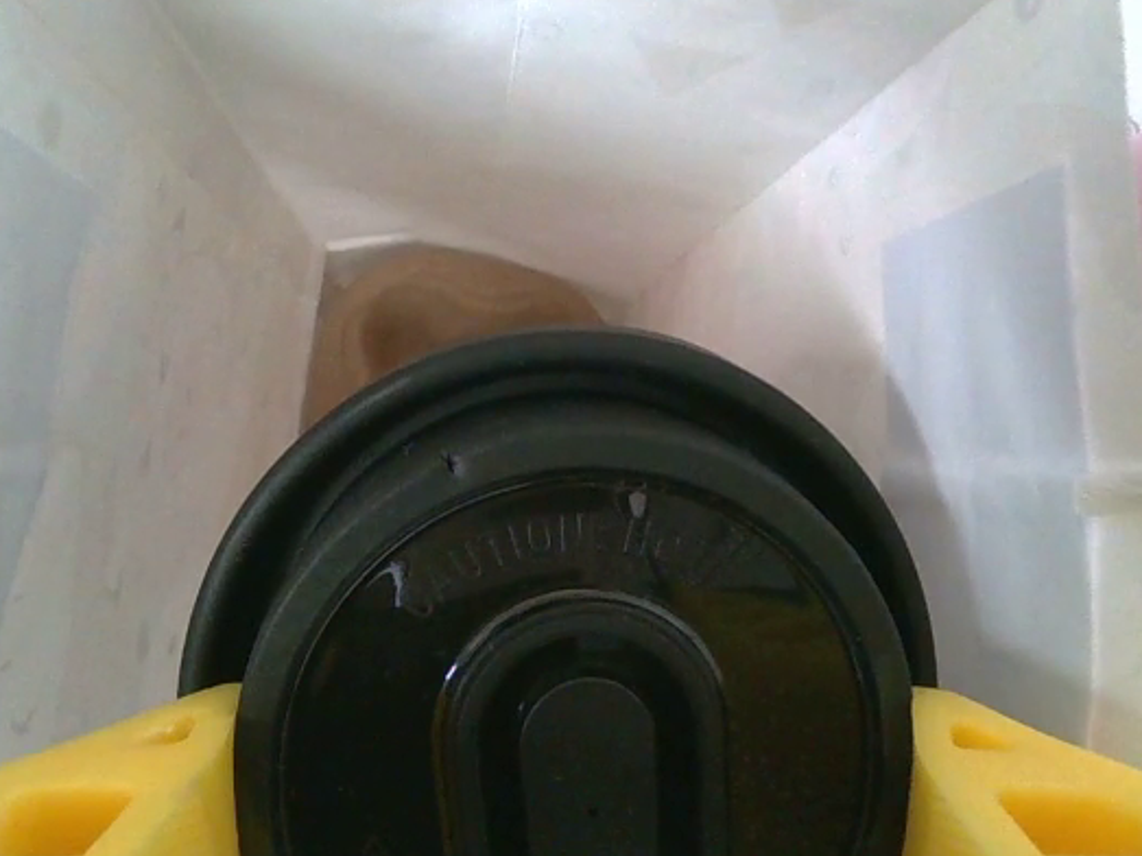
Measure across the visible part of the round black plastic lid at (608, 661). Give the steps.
Actual size ≈ 6.3 cm
Endpoints: (250, 661), (907, 661)
Size in the image = 907 - 250 = 657 px
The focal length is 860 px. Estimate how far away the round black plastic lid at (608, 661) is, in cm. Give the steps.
Distance from the camera = focal length * actual size / size in the image = 860 * 6.3 / 657 = 8.2 cm
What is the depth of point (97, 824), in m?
0.06
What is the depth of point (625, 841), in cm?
8.0
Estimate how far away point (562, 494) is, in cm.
8.2
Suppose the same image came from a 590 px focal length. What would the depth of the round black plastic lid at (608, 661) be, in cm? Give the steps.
Distance from the camera = focal length * actual size / size in the image = 590 * 6.3 / 657 = 5.7 cm
